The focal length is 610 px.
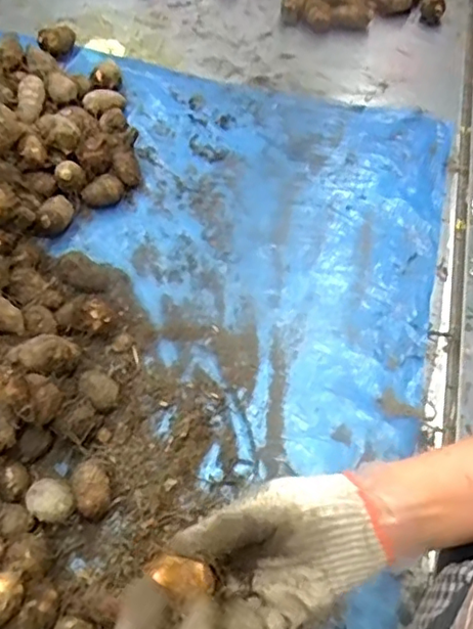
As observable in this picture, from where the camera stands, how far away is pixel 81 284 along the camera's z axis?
0.650 m

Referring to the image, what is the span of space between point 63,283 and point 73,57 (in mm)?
403

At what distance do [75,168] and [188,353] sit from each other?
0.259 metres

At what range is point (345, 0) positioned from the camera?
3.008 feet

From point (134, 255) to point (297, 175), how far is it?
23.3 centimetres

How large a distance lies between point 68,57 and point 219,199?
33.9cm

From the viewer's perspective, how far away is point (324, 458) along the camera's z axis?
1.864ft

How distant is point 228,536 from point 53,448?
265 millimetres

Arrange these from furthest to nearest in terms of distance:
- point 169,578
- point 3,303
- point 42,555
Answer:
point 3,303
point 42,555
point 169,578

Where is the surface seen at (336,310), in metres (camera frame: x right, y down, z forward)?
(0.109, -0.004, 0.663)

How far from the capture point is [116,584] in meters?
0.477

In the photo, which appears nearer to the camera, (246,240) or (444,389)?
(444,389)

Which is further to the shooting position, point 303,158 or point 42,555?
point 303,158

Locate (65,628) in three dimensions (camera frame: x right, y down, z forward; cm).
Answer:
(-13.2, 24.3, 47.1)

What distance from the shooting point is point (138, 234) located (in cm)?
71.4

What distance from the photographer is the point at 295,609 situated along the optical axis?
1.221 ft

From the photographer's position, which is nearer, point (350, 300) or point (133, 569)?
point (133, 569)

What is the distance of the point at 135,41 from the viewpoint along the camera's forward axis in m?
0.900

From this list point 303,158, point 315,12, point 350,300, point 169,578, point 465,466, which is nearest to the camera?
point 169,578

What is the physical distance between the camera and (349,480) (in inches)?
14.72

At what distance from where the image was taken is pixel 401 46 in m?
0.916

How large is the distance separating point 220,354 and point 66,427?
0.169m

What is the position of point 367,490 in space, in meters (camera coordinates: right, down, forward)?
(0.080, 0.108, 0.370)
